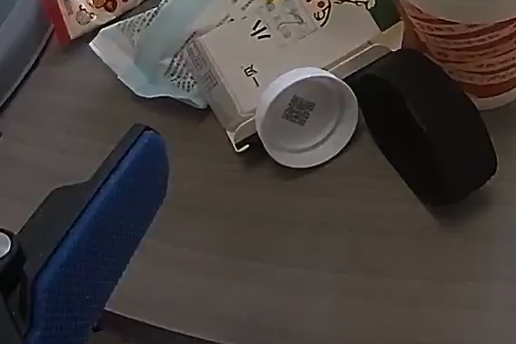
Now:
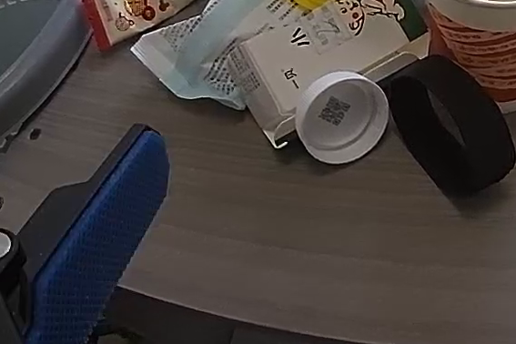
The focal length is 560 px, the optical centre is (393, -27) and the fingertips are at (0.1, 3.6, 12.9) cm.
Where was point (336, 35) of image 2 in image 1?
[299, 27]
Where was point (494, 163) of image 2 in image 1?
[472, 173]
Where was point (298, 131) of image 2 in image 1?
[258, 133]
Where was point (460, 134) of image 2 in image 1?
[435, 137]
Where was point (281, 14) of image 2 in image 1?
[243, 3]
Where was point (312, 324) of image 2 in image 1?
out of view
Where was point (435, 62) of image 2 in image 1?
[408, 56]
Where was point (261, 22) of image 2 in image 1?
[222, 13]
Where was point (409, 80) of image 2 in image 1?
[379, 78]
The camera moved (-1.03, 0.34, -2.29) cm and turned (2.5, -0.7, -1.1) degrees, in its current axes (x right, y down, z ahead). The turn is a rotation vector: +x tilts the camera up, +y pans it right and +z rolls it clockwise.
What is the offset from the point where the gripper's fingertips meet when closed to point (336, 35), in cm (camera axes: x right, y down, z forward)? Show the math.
Match in image 1: (299, 27)
Lens distortion: small
Corrected for the turn = (299, 27) rotated by (-2.5, 0.7, 1.1) degrees = (304, 50)
Parallax in x = 304 - 336 = -32 px
Pixels from centre = 304 - 393 = -89 px
Depth = (focal length * move right - pixels from centre * move ahead) / parallax = (560 * (-1.03) - (-89) * (-2.29)) / (-32) = (-576.8 - 203.81) / (-32) = -780.61 / (-32) = 24.4 cm
Right of the camera = (x - centre x) * depth / focal length = (336 - 393) * 24.4 / 560 = -2.5 cm
Down from the camera = (y - centre y) * depth / focal length = (35 - (-27)) * 24.4 / 560 = 2.7 cm
From the fingertips = (right, down, depth) - fingertips = (-2.5, 2.7, 24.4) - (0.1, 3.6, 12.9) = (-2.6, -0.9, 11.5) cm
Between the fingers? no
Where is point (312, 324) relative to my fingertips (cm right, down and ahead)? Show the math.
Match in image 1: out of view, so can't triangulate
Depth by eye ≈ 17.9 cm
Right of the camera ≈ -3.0 cm
Down from the camera ≈ 13.2 cm
From the fingertips = (right, down, depth) - fingertips = (-3.0, 13.2, 17.9) - (0.1, 3.6, 12.9) = (-3.1, 9.6, 5.0) cm
Between the fingers? no
